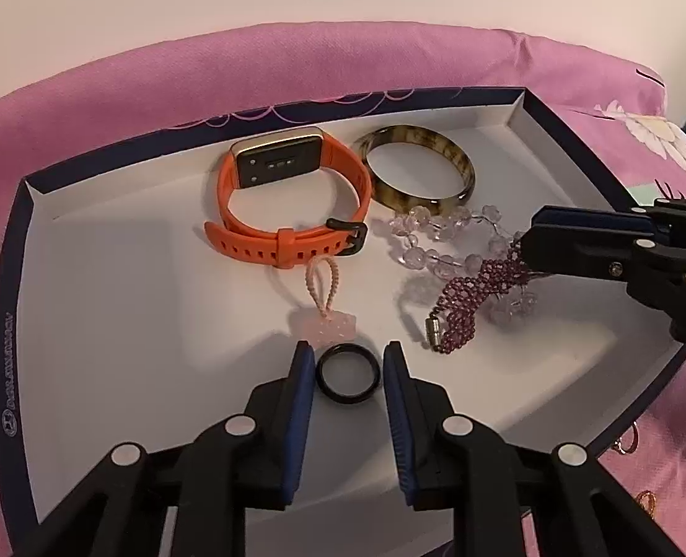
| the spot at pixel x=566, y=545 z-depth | 4.8 cm |
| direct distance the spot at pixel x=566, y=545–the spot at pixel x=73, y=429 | 14.9 cm |
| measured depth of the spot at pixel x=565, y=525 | 5.1 cm |
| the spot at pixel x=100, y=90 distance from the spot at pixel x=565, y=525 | 26.9 cm |
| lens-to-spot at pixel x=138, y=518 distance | 5.5 cm |
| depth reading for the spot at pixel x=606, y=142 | 24.8 cm |
